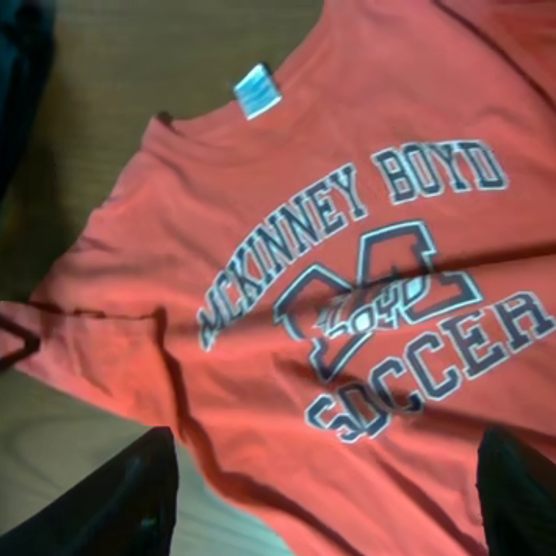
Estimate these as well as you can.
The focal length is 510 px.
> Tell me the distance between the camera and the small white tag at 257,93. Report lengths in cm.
I'd estimate 43.8 cm.
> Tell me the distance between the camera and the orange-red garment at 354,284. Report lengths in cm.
I'd estimate 41.0 cm.
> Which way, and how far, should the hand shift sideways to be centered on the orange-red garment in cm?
I'd say 2.2 cm right.
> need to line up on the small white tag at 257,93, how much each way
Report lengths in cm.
The move is 6.0 cm left and 3.6 cm up.
